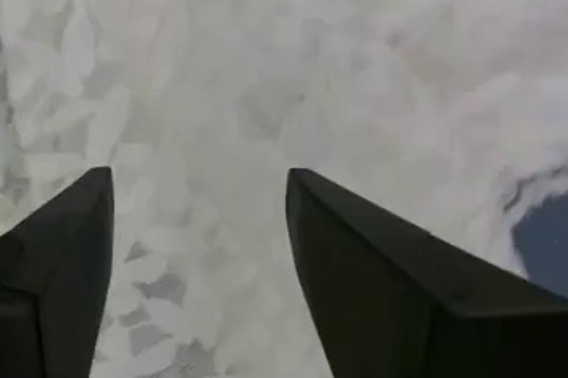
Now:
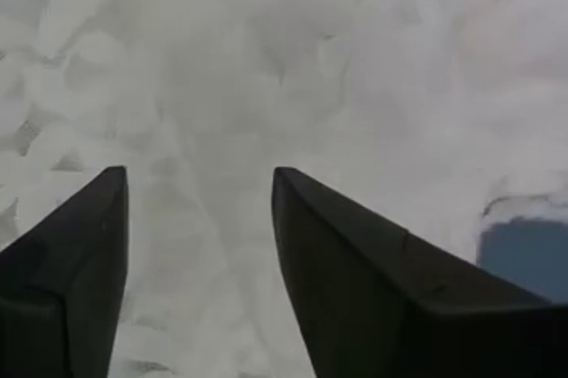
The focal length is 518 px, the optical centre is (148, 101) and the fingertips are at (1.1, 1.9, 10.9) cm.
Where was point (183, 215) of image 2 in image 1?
[233, 266]
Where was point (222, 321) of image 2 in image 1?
[295, 357]
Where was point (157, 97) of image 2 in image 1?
[187, 179]
